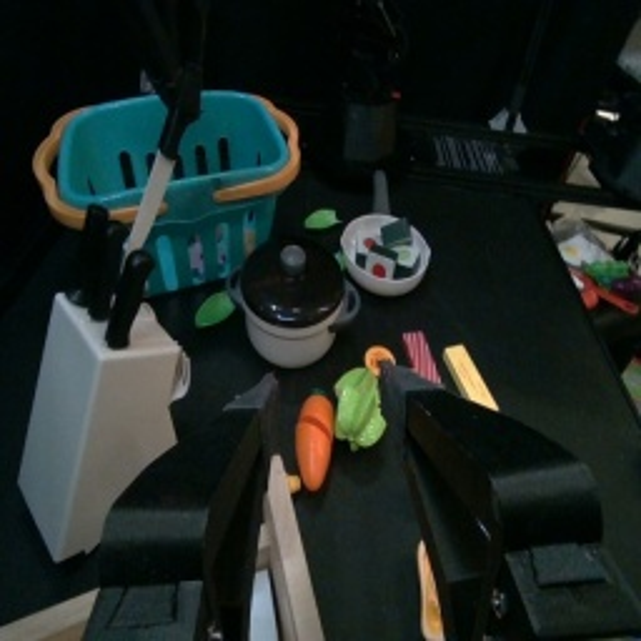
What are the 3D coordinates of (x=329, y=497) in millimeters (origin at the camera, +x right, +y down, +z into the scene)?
(7, 117, 354)

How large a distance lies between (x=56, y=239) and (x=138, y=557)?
578 millimetres

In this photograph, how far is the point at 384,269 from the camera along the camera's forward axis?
50.5 centimetres

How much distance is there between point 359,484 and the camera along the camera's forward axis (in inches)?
14.36

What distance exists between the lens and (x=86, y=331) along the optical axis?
0.261m

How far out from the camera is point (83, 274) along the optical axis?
272 millimetres

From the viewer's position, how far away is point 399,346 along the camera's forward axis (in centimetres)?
46.7

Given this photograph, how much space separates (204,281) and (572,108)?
88.1 cm

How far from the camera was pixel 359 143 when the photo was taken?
675mm

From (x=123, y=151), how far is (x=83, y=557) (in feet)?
1.235

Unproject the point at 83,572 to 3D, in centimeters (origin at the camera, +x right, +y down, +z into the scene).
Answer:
(-18.6, 14.6, 30.4)

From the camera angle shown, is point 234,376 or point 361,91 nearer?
point 234,376

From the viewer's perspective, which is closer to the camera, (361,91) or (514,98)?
(361,91)

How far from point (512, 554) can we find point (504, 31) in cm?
97.8

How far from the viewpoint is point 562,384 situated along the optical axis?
1.493 feet

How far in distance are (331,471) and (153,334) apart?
18.3cm

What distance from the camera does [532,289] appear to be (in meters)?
0.552

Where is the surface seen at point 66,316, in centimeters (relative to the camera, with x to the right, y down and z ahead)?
(-17.7, -0.4, 27.0)

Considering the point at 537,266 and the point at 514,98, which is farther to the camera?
the point at 514,98

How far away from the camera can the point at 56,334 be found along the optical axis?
27.6 centimetres

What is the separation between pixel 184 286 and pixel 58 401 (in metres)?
0.221

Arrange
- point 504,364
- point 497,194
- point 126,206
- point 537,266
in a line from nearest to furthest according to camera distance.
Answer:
1. point 126,206
2. point 504,364
3. point 537,266
4. point 497,194

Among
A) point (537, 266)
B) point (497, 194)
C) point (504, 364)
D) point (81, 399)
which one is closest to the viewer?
point (81, 399)
